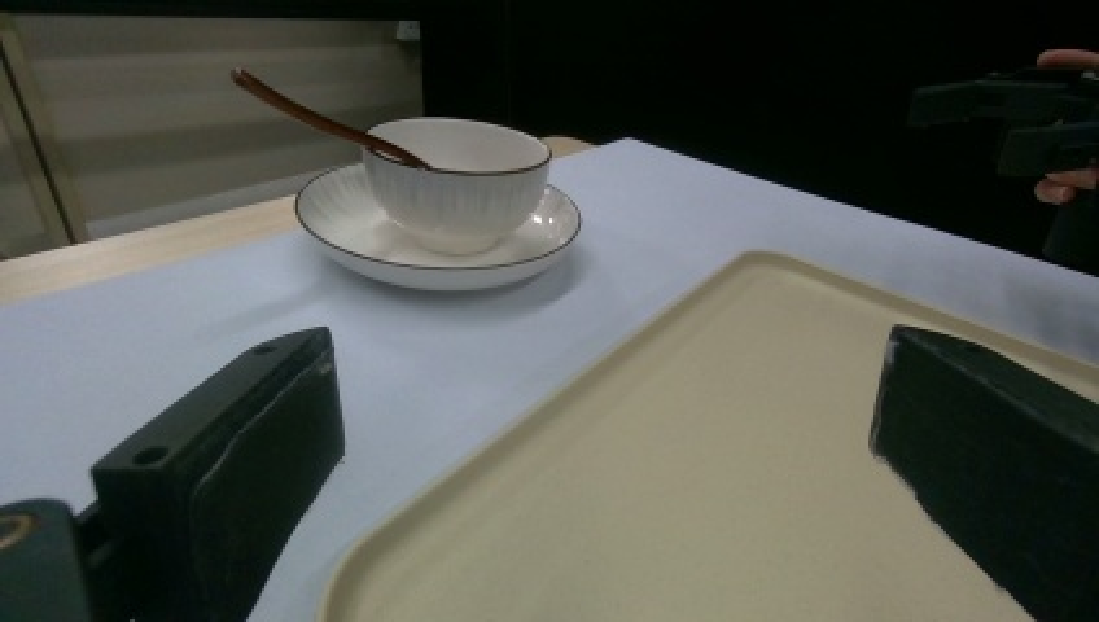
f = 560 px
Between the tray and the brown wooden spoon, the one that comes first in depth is the tray.
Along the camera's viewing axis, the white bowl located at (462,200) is 30.7 centimeters out.
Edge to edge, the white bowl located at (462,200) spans 10.2 centimeters.
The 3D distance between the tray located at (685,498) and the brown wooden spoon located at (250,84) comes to 26.5 centimeters.
